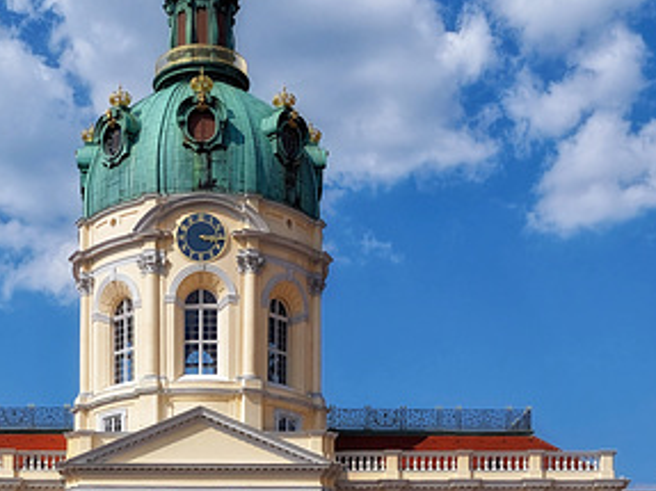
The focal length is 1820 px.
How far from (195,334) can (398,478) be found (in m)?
10.4

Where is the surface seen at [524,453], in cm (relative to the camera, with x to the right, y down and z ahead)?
(798, 846, 7456)

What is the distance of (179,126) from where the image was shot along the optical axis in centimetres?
7684

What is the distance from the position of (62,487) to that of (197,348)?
8.23 meters

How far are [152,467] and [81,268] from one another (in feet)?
38.9

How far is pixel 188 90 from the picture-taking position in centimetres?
7851

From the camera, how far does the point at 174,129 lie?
3034 inches

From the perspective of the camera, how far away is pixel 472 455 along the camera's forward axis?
74.9m

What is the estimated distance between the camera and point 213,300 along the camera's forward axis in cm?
7621

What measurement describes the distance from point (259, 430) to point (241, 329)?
231 inches

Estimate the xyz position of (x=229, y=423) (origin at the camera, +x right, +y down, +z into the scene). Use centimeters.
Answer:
(-379, 690, 7034)

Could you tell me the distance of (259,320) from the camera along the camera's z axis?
75555 mm

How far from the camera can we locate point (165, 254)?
7535 cm

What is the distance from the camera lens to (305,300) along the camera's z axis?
78.0 m

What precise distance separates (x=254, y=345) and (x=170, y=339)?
351cm

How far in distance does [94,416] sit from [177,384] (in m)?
4.54

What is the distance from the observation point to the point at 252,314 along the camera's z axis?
75.2 metres

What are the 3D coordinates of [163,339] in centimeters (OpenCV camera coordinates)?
(-679, 387, 7511)
